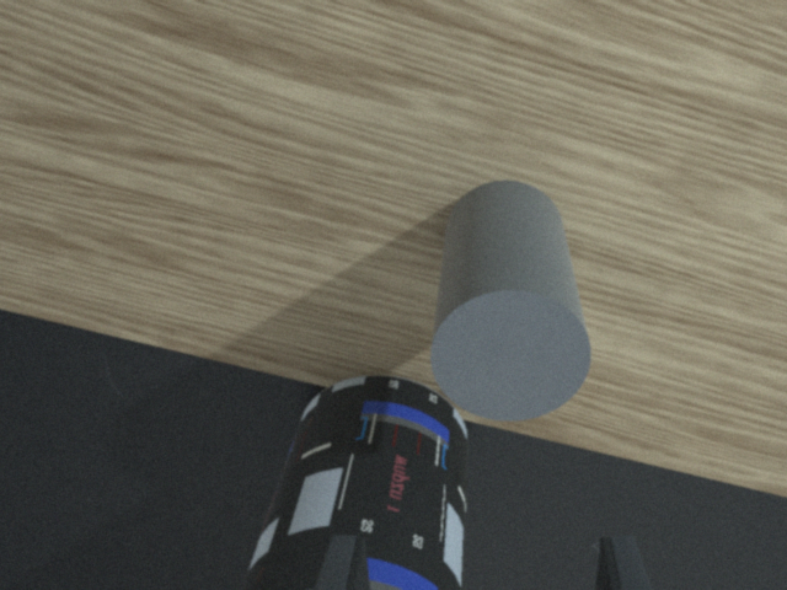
Comparing distances from the fingertips to the cylinder at 508,306 and to the can at 370,487, the shorter one belongs to the cylinder.
From the fingertips, the distance to the spot at 684,385 comes to 180 mm.
Only counting the approach direction, the spot at 785,43 is forward of the fingertip plane by 140 mm.
To aim directly at the spot at 785,43, the end effector must shift, in its own camera frame, up.
Relative to the jaws, the side-to-side position of the spot at 785,43 is 97 mm right.
